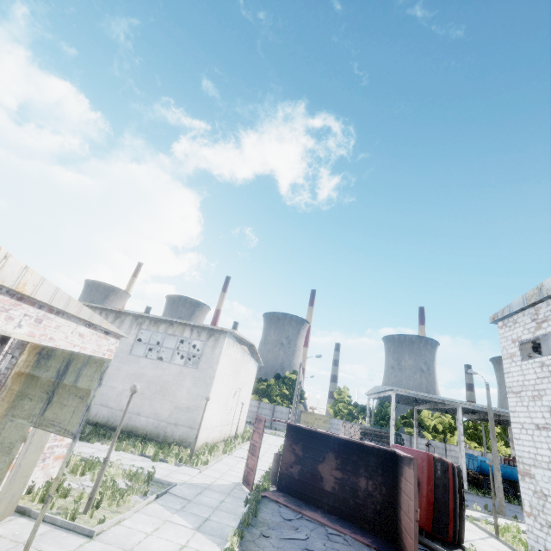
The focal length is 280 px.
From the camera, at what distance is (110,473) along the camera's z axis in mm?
10141

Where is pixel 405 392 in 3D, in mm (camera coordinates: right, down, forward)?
(14727, 13259, 31312)

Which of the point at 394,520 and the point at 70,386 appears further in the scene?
the point at 394,520

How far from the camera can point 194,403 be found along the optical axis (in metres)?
18.9

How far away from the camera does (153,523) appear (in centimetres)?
802

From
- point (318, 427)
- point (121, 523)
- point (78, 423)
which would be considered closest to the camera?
point (78, 423)

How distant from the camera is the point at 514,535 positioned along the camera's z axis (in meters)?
14.3

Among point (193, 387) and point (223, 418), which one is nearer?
point (193, 387)

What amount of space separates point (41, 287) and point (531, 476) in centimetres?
2119

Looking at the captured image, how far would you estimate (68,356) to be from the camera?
7.10 meters

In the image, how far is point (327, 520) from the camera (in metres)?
10.9

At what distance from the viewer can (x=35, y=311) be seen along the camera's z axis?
7570 mm

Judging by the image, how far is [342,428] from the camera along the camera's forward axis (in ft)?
109

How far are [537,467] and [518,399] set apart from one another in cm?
295

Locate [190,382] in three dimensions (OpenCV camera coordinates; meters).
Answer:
(-5.99, 7.57, 19.47)

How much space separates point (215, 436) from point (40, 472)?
49.5ft

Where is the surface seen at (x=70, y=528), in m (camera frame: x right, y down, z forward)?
(-5.10, 6.28, 6.84)

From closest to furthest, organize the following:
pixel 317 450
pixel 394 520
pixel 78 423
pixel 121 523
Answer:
pixel 78 423 < pixel 121 523 < pixel 394 520 < pixel 317 450

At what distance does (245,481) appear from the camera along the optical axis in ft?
43.0

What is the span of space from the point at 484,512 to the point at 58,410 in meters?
26.7

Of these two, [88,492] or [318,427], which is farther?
[318,427]

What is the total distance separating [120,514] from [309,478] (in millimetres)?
8103

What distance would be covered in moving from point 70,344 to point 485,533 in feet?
71.4
